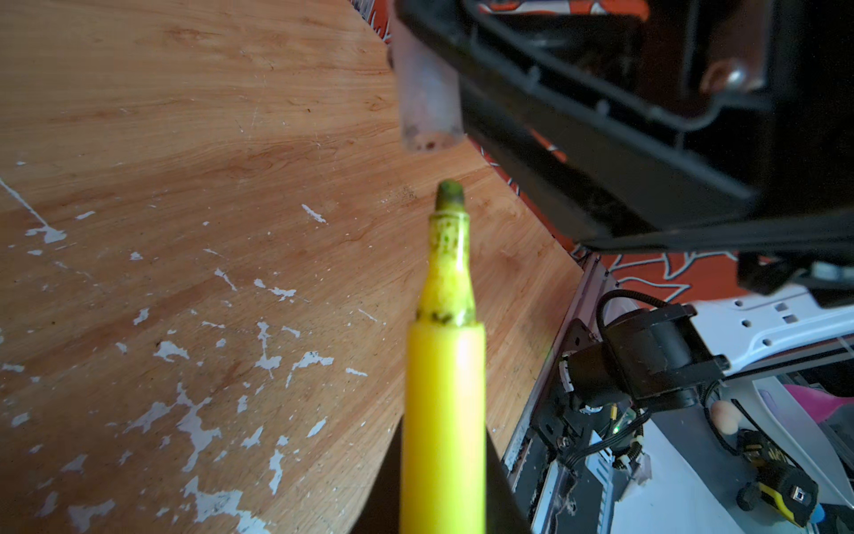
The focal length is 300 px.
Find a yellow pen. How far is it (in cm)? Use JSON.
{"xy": [461, 468], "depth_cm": 4.9}
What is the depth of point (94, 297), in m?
0.194
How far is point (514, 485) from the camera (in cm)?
28.0
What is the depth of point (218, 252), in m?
0.247
